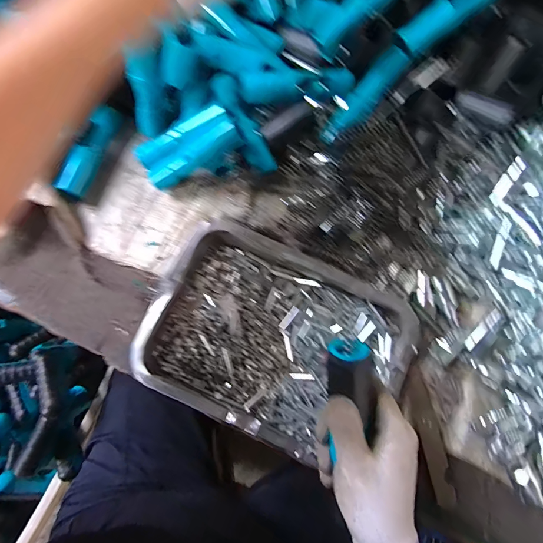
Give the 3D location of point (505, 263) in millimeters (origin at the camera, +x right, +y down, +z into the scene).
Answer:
(250, -8, 374)

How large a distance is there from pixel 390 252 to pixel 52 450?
1.959 ft

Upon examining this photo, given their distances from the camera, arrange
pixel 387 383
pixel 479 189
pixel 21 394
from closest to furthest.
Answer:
pixel 387 383
pixel 479 189
pixel 21 394

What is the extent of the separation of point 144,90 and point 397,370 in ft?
1.356

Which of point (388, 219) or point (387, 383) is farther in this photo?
point (388, 219)

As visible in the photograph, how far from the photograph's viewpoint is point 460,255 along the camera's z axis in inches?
15.18

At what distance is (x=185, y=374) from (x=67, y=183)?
263 mm

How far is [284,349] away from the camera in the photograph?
36.6cm

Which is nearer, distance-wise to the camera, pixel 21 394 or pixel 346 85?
pixel 346 85

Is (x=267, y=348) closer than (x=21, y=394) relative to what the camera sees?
Yes

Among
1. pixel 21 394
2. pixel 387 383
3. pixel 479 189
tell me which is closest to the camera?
pixel 387 383

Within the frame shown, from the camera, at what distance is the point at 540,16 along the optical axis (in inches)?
14.56

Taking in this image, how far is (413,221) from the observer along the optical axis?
1.297 feet

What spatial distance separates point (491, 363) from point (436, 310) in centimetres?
7.1

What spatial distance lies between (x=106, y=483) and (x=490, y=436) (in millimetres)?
501

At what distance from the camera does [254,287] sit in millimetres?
384

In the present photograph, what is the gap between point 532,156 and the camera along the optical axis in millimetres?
388

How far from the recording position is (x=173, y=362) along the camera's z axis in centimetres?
36.3

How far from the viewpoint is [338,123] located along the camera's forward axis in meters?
0.396

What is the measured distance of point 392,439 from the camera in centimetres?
26.7

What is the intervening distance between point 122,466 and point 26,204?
38.4 centimetres

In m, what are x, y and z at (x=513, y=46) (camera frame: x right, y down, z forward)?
(0.258, -0.241, 0.374)

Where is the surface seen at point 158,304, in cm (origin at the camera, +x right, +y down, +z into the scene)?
(-11.5, 3.4, 35.7)
